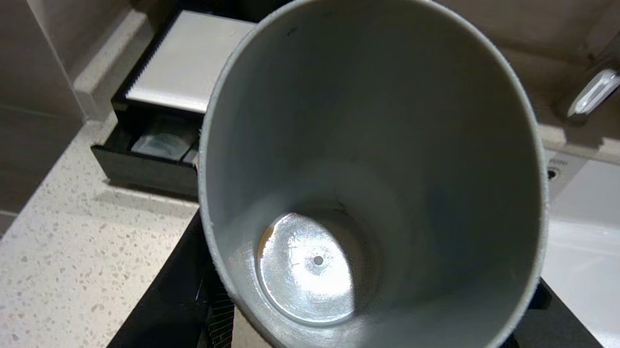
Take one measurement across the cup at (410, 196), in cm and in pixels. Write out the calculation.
Actual size ≈ 5.8 cm
Endpoints: (199, 196), (545, 196)
Size in pixels = 545 - 199 = 346 px
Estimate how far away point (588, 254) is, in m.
0.544
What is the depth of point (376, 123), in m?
0.099
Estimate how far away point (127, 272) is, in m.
0.300
